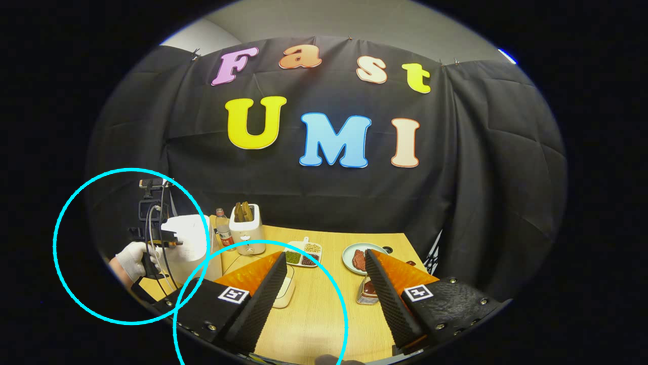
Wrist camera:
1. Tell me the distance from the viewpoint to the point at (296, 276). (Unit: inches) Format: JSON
{"answer_in": 19.5}
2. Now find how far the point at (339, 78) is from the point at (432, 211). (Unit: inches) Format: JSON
{"answer_in": 38.9}
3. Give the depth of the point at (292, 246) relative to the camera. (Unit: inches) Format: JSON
{"answer_in": 25.6}
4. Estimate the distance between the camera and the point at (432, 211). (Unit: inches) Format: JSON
{"answer_in": 31.8}
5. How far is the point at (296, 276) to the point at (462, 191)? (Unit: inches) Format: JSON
{"answer_in": 35.8}
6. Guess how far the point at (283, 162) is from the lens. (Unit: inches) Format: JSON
{"answer_in": 30.9}
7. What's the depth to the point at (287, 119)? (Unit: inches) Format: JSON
{"answer_in": 28.3}
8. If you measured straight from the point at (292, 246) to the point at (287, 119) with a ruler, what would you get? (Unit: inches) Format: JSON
{"answer_in": 26.1}
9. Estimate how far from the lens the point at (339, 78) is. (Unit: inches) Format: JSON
{"answer_in": 26.2}
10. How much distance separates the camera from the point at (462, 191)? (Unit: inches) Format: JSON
{"answer_in": 25.1}
